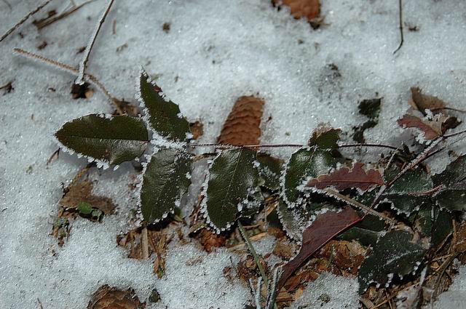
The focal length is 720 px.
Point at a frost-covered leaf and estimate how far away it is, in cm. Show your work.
Location: (105, 137)
Edge pixels: (54, 134), (147, 140)
Apparent span = √((147 - 54)² + (140 - 134)²) = 93 px
Real span ≈ 5.4 cm
Depth = focal length · real span / apparent span = 720 · 5.4 / 93 = 41.8 cm
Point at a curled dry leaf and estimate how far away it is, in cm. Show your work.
Location: (318, 238)
Edge pixels: (275, 289), (350, 208)
Apparent span = √((350 - 275)² + (289 - 208)²) = 110 px
Real span ≈ 6.5 cm
Depth = focal length · real span / apparent span = 720 · 6.5 / 110 = 42.5 cm
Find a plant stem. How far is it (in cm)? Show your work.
Location: (253, 254)
Edge pixels: (238, 221), (268, 284)
Apparent span = √((268 - 238)² + (284 - 221)²) = 70 px
Real span ≈ 4.3 cm
Depth = focal length · real span / apparent span = 720 · 4.3 / 70 = 44.2 cm
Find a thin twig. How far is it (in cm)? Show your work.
Location: (74, 73)
Edge pixels: (16, 48), (122, 110)
Apparent span = √((122 - 16)² + (110 - 48)²) = 123 px
Real span ≈ 8.1 cm
Depth = focal length · real span / apparent span = 720 · 8.1 / 123 = 47.4 cm
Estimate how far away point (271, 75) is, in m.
0.479
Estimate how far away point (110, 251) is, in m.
0.449
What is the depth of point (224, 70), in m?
0.480
